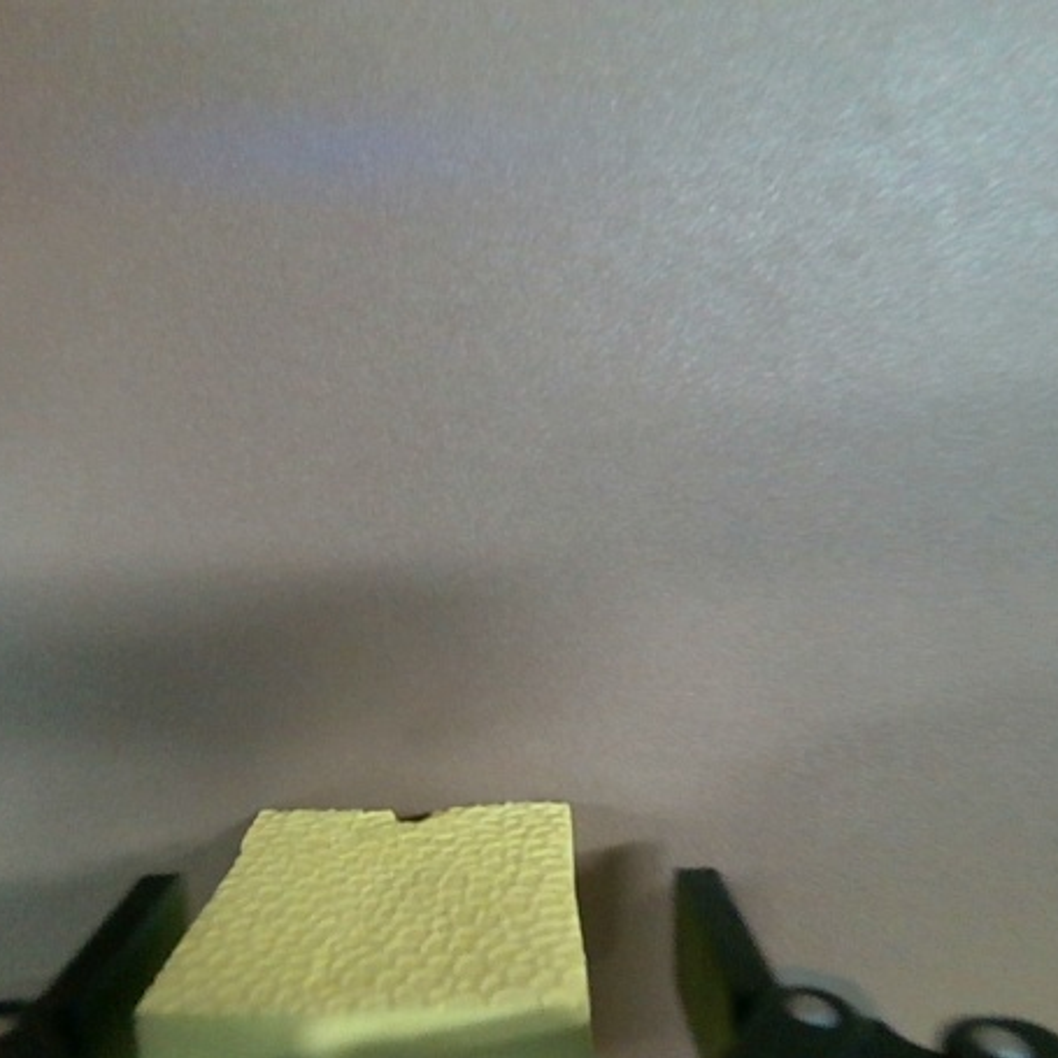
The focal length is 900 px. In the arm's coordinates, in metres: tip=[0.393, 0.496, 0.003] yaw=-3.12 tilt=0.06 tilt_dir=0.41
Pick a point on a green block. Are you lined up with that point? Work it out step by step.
Green block: pixel (377, 966)
Where the gripper would land: (434, 889)
Offset right in the image ~ -0.002 m
Offset up in the image ~ 0.014 m (measured in the arm's xy plane; from this camera angle, the point appears below the landing spot)
Image right, in the arm's axes = (cos(yaw), sin(yaw)) = (cos(-3.12), sin(-3.12)) = (-1.000, -0.022)
Image up, in the arm's axes = (-sin(yaw), cos(yaw)) = (0.022, -1.000)
Move = offset right * image right + offset up * image up = -0.002 * (-1.000, -0.022) + 0.014 * (0.022, -1.000) = (0.002, -0.014) m
Target = tip + move = (0.393, 0.496) + (0.002, -0.014) = (0.395, 0.482) m
Length of the move = sqrt(0.002**2 + (-0.014)**2) = 0.014 m
Lined up (within 0.02 m)? 0.014 < 0.02, so yes
